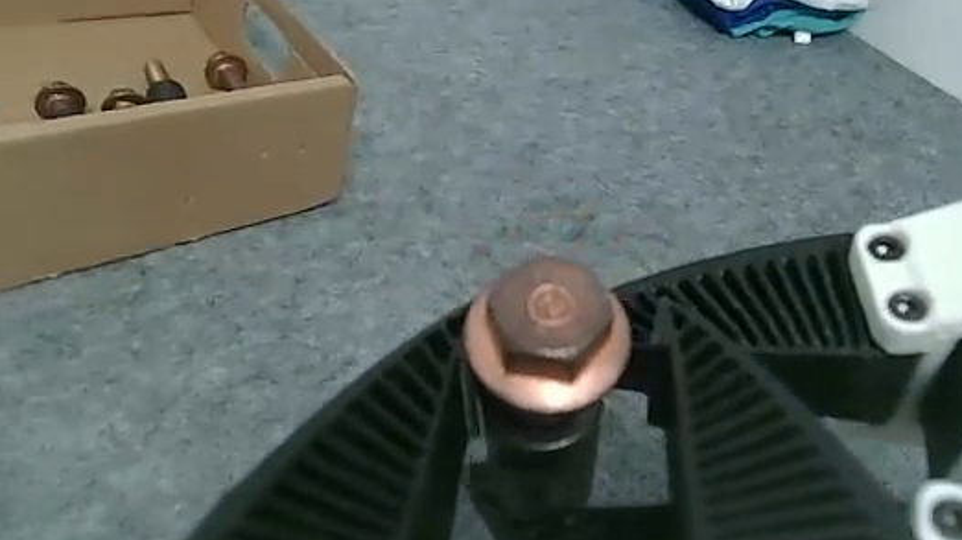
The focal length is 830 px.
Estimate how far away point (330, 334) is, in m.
0.329
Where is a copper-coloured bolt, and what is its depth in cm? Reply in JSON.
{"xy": [56, 102], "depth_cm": 36.9}
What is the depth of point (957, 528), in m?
0.104
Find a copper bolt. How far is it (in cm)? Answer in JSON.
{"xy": [548, 336], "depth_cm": 11.0}
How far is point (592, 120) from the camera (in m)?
0.503
